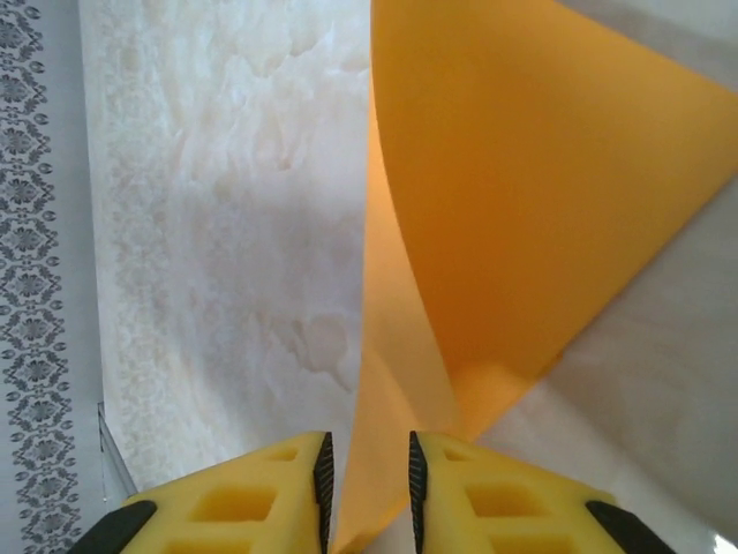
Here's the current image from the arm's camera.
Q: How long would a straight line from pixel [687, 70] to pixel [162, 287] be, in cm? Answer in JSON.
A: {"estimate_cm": 35.2}
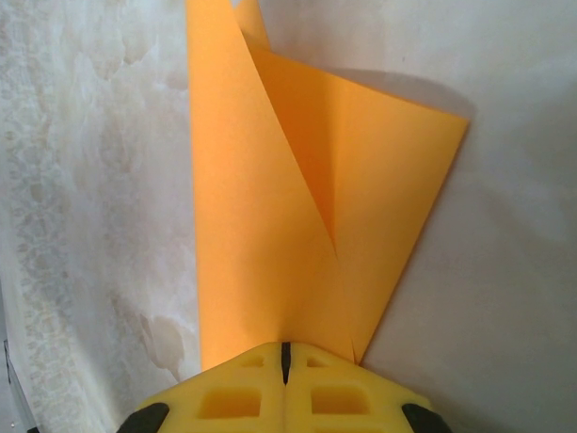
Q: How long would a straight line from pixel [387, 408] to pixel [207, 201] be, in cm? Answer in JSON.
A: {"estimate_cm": 6.5}
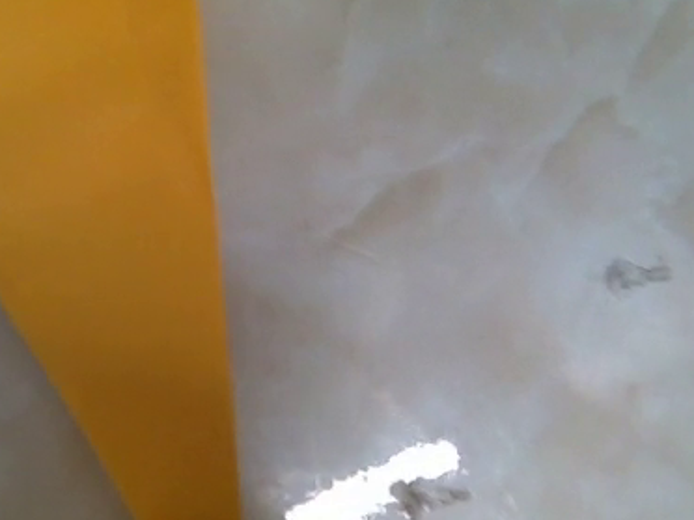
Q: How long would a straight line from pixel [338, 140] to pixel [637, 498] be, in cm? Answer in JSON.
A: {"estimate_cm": 8.6}
